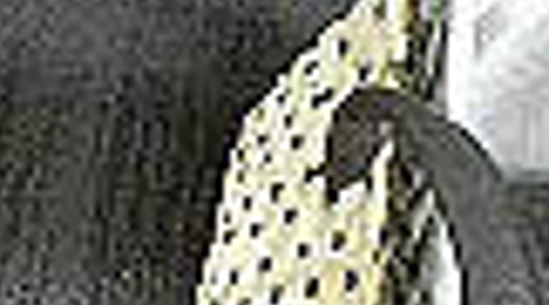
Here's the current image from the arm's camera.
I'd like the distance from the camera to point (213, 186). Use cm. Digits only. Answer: 40.9
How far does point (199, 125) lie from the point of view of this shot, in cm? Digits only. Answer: 41.0
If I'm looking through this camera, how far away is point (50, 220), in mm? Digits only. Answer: 372
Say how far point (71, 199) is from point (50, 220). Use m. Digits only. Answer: 0.016
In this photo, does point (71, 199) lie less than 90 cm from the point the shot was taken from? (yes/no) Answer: yes
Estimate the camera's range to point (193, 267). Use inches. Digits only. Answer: 15.6
